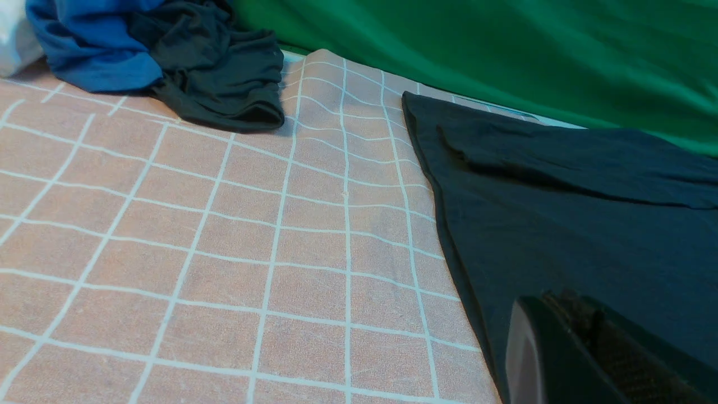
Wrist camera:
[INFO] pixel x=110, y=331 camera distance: 248 millimeters
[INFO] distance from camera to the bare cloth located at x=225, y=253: 310 millimeters
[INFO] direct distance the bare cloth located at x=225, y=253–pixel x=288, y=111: 209 millimeters
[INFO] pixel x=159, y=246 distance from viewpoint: 300 millimeters
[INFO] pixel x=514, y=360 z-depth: 113 millimeters
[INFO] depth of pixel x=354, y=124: 499 millimeters
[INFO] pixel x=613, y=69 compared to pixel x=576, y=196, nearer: Pixel x=576, y=196
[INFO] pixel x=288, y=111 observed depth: 481 millimeters
